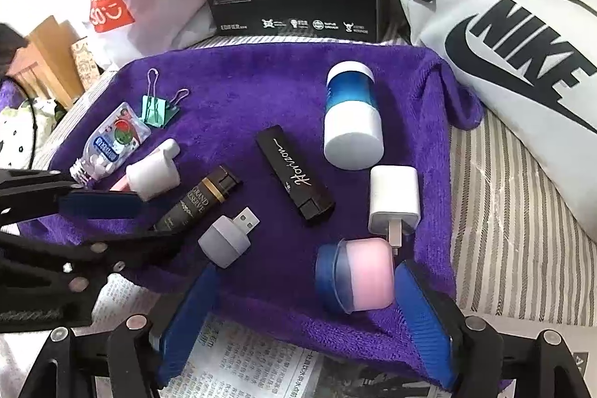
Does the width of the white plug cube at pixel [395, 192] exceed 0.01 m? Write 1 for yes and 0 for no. 1
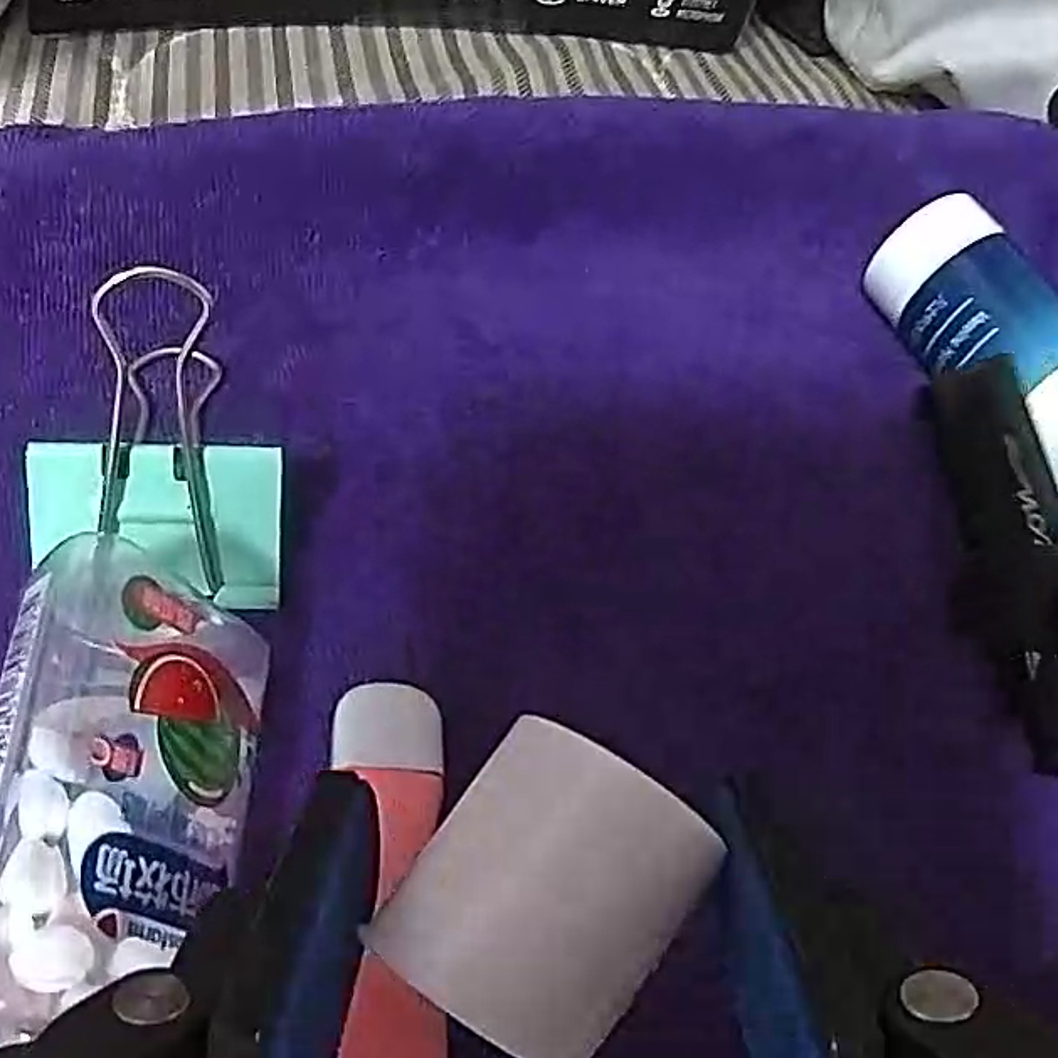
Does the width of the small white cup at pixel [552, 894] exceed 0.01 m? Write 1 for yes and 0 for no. 1
